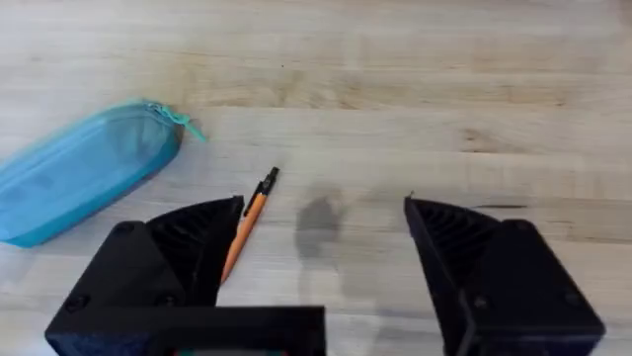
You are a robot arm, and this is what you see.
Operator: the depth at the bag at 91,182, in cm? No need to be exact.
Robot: 38 cm.
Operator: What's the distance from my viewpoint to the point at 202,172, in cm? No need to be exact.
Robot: 42 cm.
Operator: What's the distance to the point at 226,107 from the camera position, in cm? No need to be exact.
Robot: 43 cm.
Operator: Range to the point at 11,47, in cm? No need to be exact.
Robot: 46 cm.
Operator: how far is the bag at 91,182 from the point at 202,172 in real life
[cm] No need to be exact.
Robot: 11 cm.
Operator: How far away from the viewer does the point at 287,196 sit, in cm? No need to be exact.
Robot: 41 cm.
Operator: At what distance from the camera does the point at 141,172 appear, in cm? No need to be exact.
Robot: 40 cm.
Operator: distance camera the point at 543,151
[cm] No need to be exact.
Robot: 39 cm.
